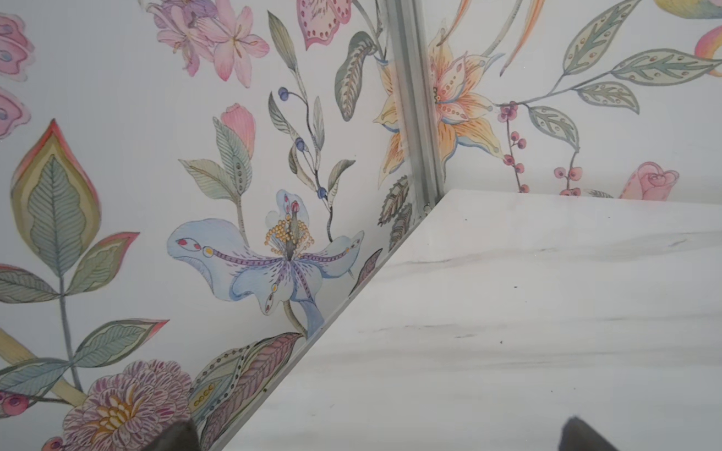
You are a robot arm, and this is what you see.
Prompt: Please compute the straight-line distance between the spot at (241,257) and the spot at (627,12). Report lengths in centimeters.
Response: 43.9 cm

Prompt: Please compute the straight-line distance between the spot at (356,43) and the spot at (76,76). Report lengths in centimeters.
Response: 28.4 cm

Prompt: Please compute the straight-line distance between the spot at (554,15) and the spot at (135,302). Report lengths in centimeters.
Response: 47.7 cm

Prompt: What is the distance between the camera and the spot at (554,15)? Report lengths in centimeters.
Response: 39.8 cm

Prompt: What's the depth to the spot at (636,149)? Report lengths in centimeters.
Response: 40.6 cm

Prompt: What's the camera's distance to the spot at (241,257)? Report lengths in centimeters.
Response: 34.4 cm

